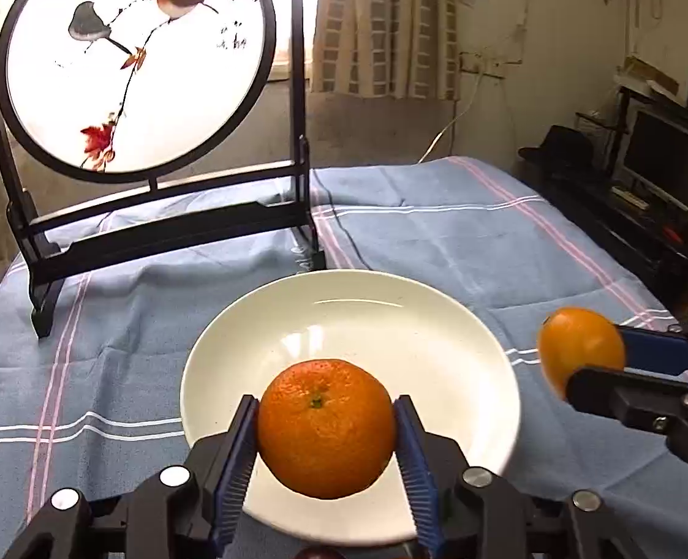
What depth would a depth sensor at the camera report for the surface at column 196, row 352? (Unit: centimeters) ~27.9 cm
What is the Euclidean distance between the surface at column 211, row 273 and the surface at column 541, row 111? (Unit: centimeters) ~137.6 cm
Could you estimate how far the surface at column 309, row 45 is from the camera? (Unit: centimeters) ~86.8 cm
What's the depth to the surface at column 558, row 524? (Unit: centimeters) ~5.6 cm
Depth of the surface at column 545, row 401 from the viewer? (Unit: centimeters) ~28.8 cm
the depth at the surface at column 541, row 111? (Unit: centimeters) ~121.1 cm
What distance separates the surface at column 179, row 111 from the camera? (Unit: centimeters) ~34.3 cm
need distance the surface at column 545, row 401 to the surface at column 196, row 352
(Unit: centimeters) ~30.2 cm
